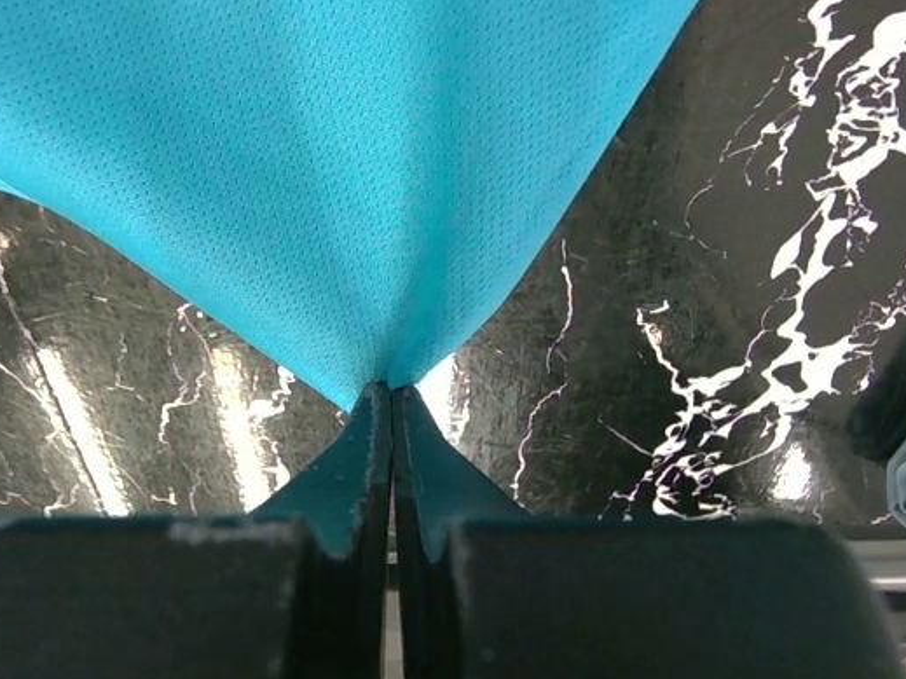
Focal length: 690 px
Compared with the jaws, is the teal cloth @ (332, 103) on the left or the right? left
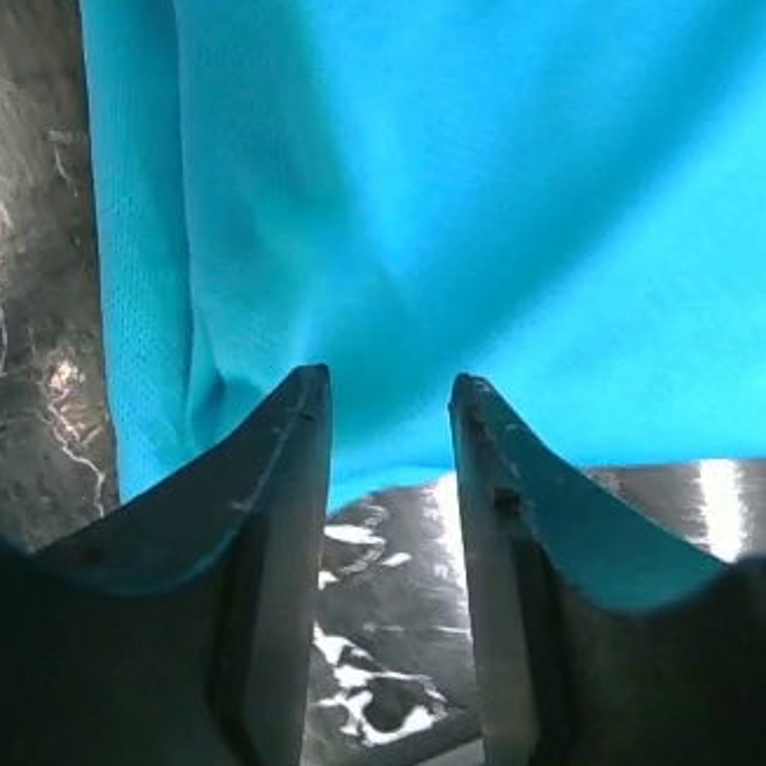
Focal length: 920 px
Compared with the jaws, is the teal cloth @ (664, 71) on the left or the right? right
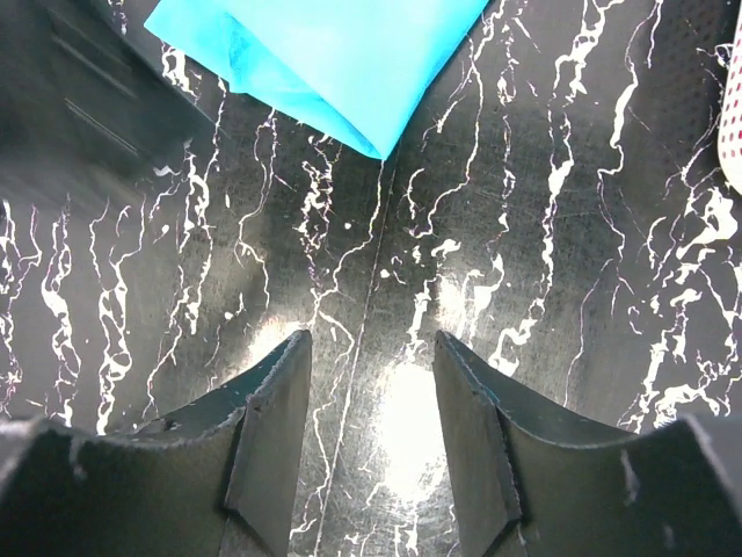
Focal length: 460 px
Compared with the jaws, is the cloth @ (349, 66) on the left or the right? left
